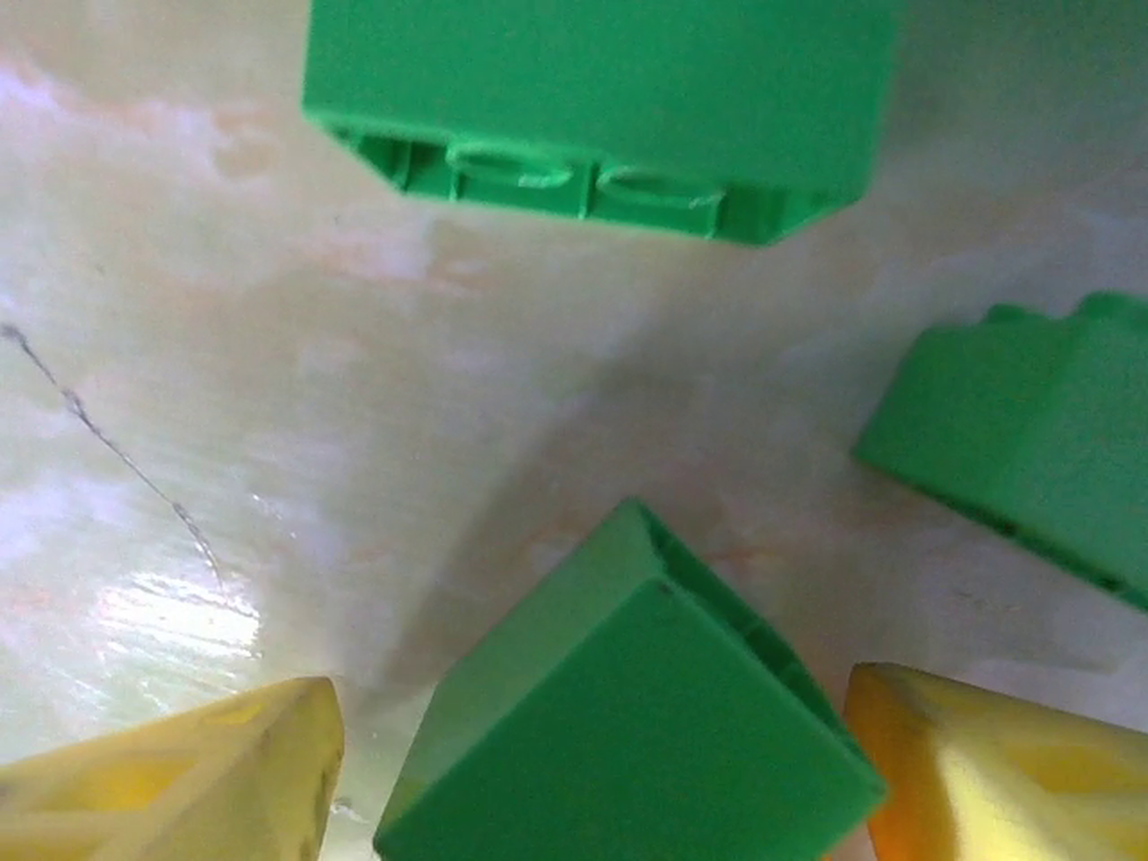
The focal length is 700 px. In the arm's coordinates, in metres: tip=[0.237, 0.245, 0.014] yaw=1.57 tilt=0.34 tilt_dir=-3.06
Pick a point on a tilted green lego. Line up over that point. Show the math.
Tilted green lego: at (628, 736)
Spot straight below the gripper: (592, 705)
Offset right in the image: about 0.004 m
Offset up in the image: about 0.012 m (measured parallel to the ground, though from here the point appears below the landing spot)
Image right, in the arm's axes = (cos(yaw), sin(yaw)) = (cos(1.57), sin(1.57)) = (0.001, 1.000)
Image up, in the arm's axes = (-sin(yaw), cos(yaw)) = (-1.000, 0.001)
Move = offset right * image right + offset up * image up = 0.004 * (0.001, 1.000) + 0.012 * (-1.000, 0.001) = (-0.012, 0.004) m
Goal = tip + move = (0.237, 0.245) + (-0.012, 0.004) = (0.225, 0.249) m
Distance to move = sqrt((-0.012)^2 + 0.004^2) = 0.013 m
Lined up before moving (within 0.02 m)? 0.013 < 0.02, so yes
